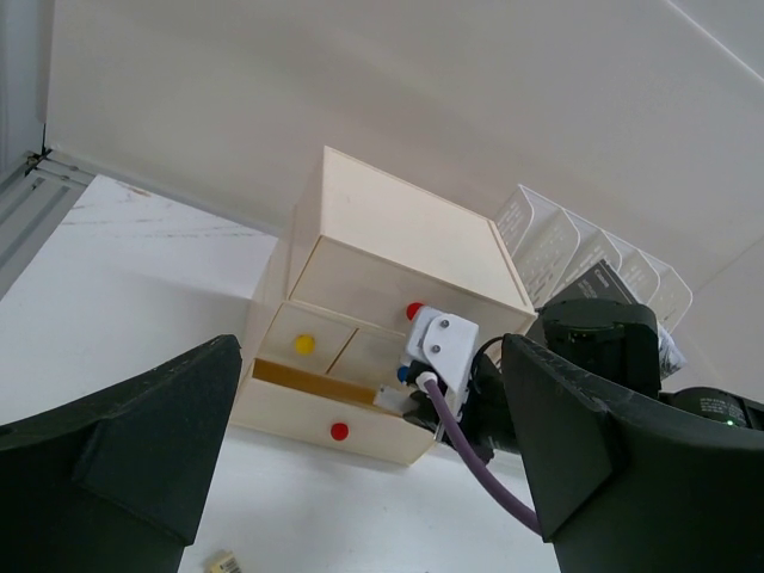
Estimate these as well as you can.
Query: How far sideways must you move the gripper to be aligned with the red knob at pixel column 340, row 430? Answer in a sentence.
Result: I need to move sideways to line up with the red knob at pixel column 340, row 430, and the move is 4.1 cm left.
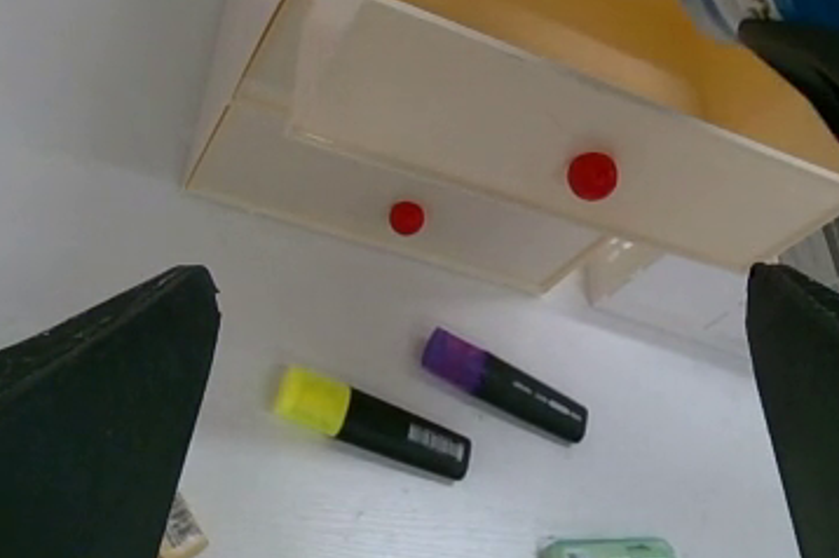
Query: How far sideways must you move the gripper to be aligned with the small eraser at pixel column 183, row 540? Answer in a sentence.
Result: I need to move sideways to line up with the small eraser at pixel column 183, row 540, and the move is 13.0 cm left.
